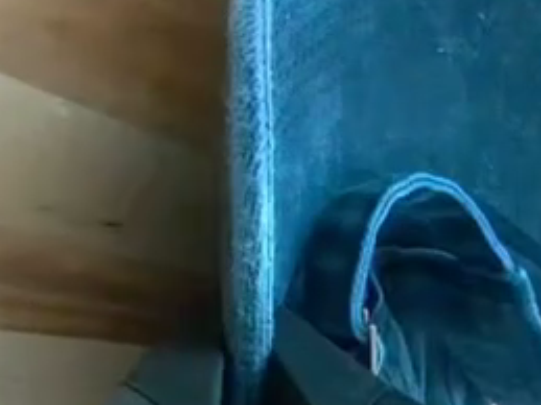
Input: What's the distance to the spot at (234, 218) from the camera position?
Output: Somewhere near 8.8cm.
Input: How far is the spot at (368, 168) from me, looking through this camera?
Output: The spot at (368, 168) sits about 15.6cm away.
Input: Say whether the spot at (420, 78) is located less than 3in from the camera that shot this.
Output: No.
